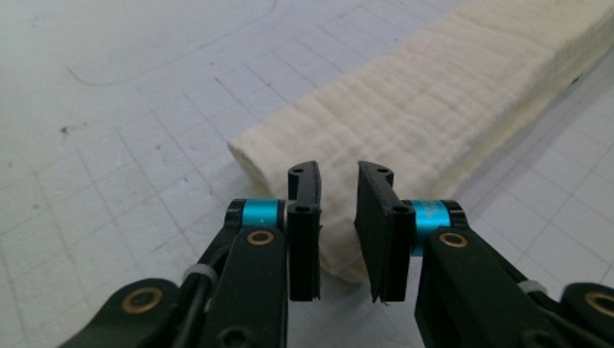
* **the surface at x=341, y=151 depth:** 12.8 centimetres.
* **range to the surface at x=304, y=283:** 7.7 centimetres.
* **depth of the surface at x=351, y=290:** 11.1 centimetres.
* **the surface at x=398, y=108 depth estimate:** 14.6 centimetres.
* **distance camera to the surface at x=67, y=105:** 16.9 centimetres.
